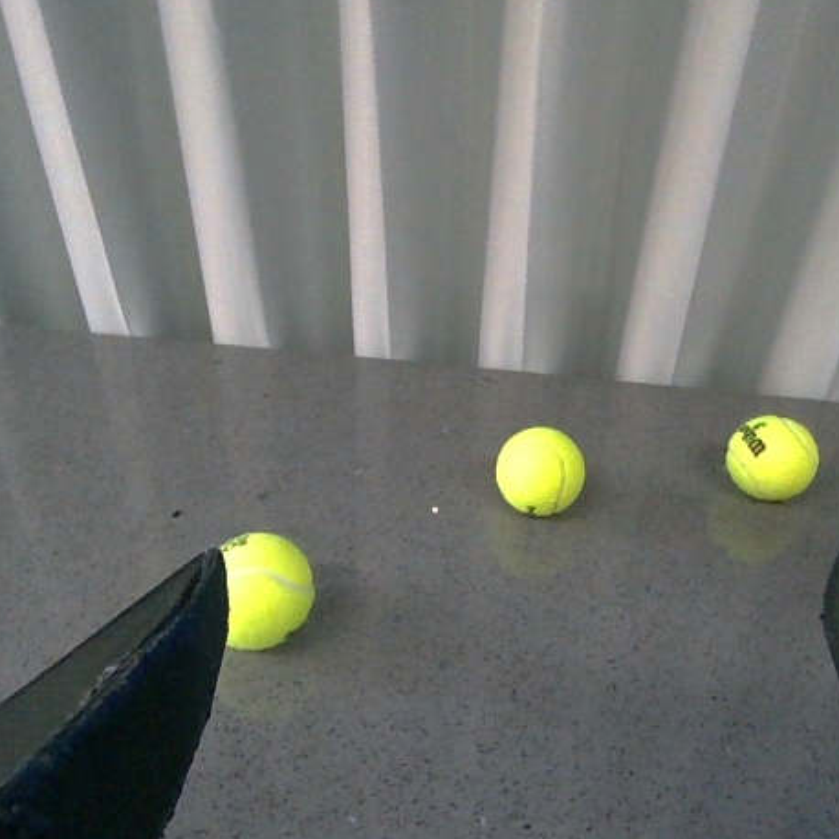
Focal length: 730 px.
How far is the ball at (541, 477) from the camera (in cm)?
53.9
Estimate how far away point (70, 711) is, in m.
0.069
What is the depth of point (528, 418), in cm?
68.8
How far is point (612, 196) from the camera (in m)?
0.669
